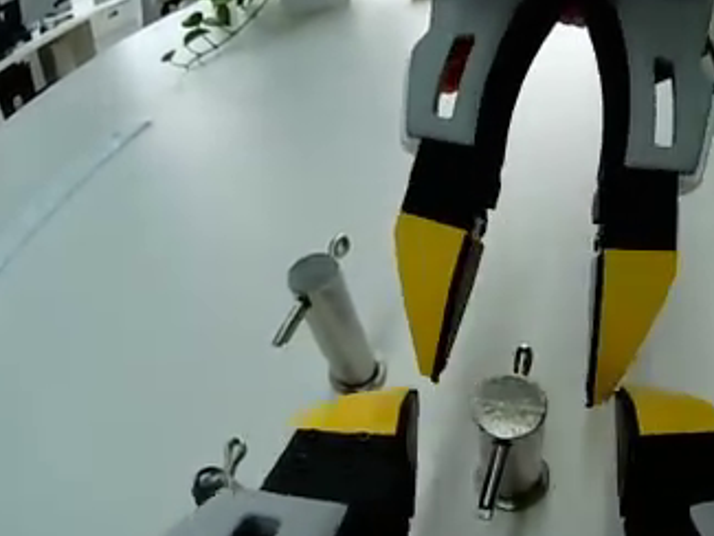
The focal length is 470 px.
Relative to point (528,521), point (302,47) is further back by 17.1 in.
The image puts point (214,244) at a depth of 11.7 in.
The camera is separated from point (139,286) by 11.1 in.
